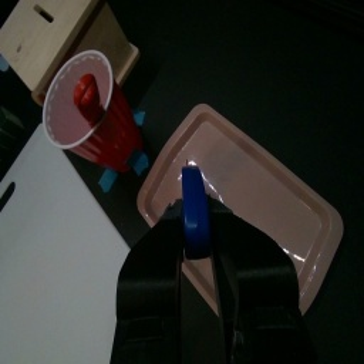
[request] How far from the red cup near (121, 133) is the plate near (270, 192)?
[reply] 19 cm.
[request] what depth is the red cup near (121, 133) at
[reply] 28 cm.
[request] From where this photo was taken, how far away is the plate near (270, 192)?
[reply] 26 cm.
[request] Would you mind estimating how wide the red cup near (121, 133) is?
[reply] 10 cm.
